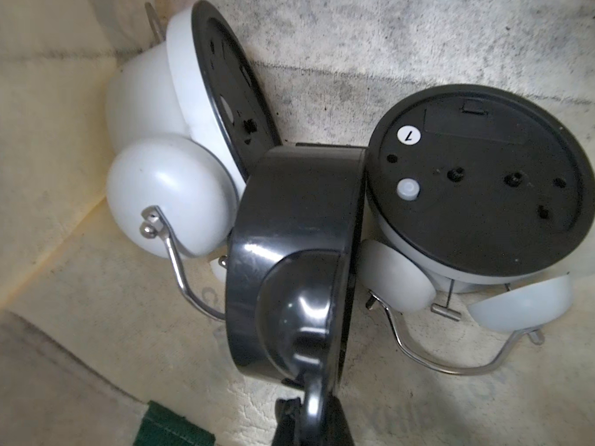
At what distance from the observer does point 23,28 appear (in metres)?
0.109

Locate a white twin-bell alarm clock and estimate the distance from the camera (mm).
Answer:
[481,181], 133 mm

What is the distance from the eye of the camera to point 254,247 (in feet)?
0.301

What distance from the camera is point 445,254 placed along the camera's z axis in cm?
11.9

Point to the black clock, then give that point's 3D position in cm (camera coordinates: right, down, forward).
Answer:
(293, 246), at (-0.1, 0.7, 8.9)

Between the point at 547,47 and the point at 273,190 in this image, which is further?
the point at 547,47

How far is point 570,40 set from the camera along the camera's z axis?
0.520 ft

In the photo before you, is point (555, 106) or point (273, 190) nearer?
point (273, 190)

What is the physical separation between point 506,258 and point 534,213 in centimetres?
2.6

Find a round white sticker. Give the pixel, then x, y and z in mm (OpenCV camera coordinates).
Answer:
[409,136], at (56, -40, 145)

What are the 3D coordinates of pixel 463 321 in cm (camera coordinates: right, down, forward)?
(9.5, 5.3, 16.1)

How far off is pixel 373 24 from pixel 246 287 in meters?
0.166

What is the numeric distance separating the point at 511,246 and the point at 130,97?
172 mm

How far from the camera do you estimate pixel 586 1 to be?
0.491ft

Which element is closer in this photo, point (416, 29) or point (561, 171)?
point (561, 171)

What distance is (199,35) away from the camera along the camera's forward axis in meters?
0.129

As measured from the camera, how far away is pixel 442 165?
0.137 metres

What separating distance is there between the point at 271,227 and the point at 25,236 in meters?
0.078

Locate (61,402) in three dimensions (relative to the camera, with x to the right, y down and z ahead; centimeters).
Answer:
(-7.2, 5.1, 9.2)

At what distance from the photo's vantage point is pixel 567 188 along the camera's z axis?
12.9cm

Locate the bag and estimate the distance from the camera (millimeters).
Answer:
[453,31], 170 millimeters
